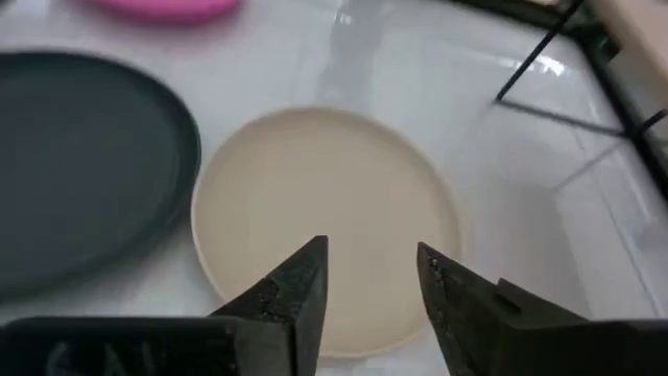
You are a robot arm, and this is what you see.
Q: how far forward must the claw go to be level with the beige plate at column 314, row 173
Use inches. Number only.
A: 6.8
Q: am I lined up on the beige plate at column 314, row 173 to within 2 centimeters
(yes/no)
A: no
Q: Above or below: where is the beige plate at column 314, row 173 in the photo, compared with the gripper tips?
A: above
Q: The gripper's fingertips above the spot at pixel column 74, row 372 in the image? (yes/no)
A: yes
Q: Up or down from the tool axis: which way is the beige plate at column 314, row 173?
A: down
